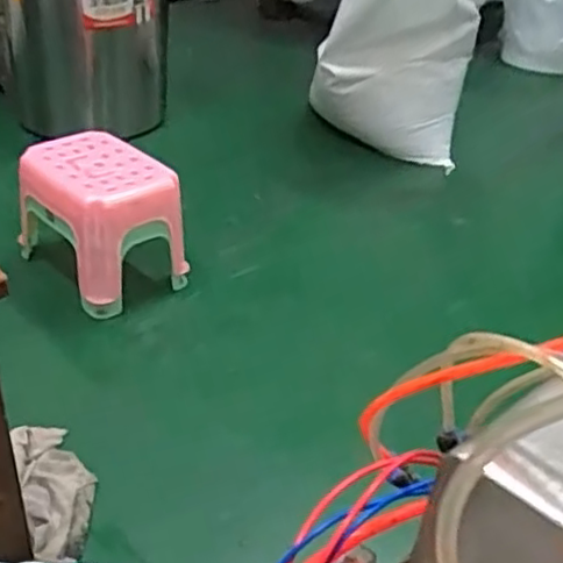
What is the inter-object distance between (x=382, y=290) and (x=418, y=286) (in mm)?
60

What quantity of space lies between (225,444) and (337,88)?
91.6cm

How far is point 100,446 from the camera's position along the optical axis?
102.9cm

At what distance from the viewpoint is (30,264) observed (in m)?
1.34

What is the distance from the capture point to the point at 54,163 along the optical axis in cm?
121.6

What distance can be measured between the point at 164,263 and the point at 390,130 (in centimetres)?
68.8

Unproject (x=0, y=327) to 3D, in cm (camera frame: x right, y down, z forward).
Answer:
(-44.4, 7.2, 113.1)

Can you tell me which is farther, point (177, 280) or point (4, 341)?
point (177, 280)

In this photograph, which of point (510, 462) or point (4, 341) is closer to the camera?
point (510, 462)

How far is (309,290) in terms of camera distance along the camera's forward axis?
51.70 inches

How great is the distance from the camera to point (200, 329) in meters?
1.21

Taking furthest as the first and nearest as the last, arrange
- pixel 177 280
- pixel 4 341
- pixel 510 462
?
pixel 177 280 → pixel 4 341 → pixel 510 462

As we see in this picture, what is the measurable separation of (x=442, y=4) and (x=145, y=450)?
104.5 centimetres

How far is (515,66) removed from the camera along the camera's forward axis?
2219mm

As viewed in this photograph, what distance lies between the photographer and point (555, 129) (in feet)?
6.55

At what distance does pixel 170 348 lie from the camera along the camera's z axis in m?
1.17

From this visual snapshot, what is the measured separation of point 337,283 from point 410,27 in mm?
585

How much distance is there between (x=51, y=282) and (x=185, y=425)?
444 mm

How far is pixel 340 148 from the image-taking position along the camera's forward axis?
71.11 inches

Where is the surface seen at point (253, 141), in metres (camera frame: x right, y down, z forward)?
(-0.075, -0.311, 1.752)

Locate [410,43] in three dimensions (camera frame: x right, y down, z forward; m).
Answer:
(0.243, -0.470, 1.629)

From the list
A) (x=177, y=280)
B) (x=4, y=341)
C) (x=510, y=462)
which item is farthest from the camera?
(x=177, y=280)
